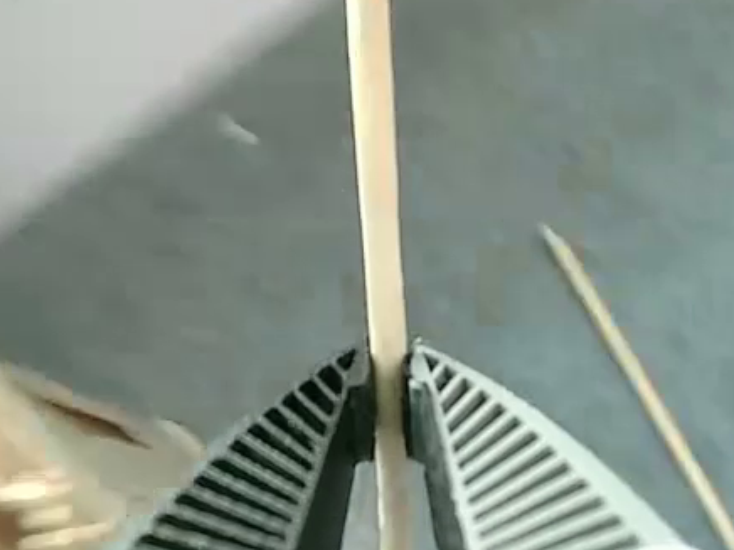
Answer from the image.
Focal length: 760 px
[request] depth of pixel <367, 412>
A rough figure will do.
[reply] 13cm
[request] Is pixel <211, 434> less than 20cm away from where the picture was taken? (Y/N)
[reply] N
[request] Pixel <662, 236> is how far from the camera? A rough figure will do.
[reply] 36cm
